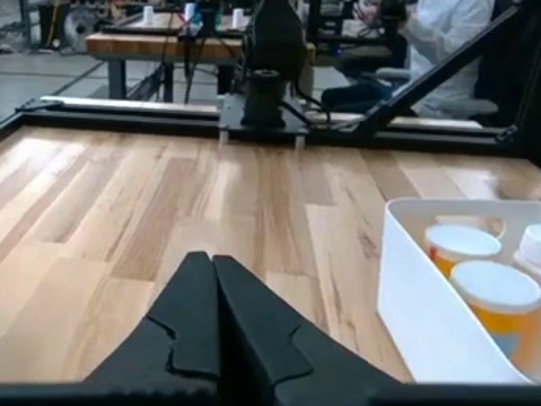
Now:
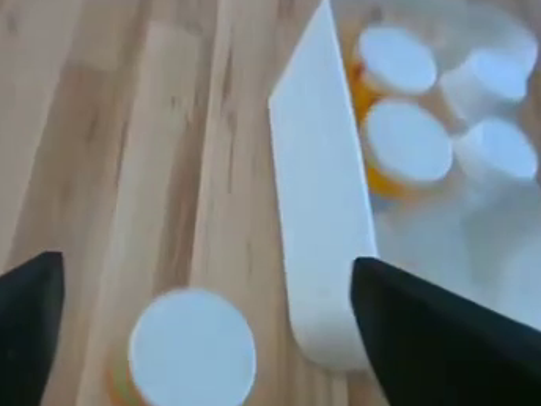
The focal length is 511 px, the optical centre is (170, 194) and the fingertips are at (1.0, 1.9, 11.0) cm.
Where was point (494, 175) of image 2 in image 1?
out of view
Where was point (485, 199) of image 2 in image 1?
out of view
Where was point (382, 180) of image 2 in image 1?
[489, 314]
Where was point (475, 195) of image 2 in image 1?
out of view
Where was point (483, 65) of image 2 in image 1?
[540, 232]
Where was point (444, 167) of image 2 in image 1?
[536, 294]
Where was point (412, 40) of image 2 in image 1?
[471, 228]
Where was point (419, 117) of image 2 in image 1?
[496, 267]
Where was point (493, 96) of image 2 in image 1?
out of view
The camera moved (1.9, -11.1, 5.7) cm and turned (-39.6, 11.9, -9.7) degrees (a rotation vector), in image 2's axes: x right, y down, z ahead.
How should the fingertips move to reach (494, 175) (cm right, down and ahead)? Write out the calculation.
In image 1: out of view, so can't triangulate
Depth ≈ 25.2 cm
Right of the camera ≈ 16.2 cm
Down from the camera ≈ -0.9 cm
From the fingertips = (right, down, depth) − fingertips = (16.2, -0.9, 25.2) − (1.0, 1.9, 11.0) = (15.2, -2.8, 14.2) cm
Between the fingers? no
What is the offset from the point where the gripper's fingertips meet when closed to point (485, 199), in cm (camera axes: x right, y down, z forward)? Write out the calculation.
In image 1: out of view, so can't triangulate
Depth ≈ 26.6 cm
Right of the camera ≈ 16.6 cm
Down from the camera ≈ 0.3 cm
From the fingertips = (right, down, depth) − fingertips = (16.6, 0.3, 26.6) − (1.0, 1.9, 11.0) = (15.6, -1.6, 15.6) cm
Between the fingers? no
